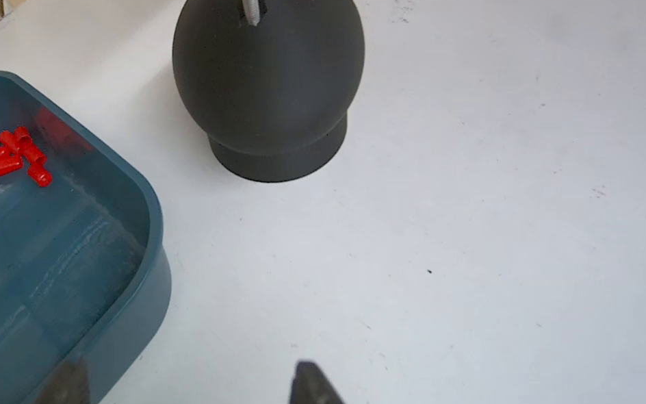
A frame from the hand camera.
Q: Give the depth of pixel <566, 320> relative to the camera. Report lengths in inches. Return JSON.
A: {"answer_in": 10.3}
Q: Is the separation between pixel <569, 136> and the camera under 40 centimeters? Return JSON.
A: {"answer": true}
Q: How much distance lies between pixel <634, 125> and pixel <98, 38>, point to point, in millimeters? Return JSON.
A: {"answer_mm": 416}
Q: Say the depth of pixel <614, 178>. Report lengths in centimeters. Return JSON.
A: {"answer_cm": 30.4}
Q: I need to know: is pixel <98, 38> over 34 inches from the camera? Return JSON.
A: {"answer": false}
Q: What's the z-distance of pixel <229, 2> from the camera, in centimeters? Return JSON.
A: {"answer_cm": 22.9}
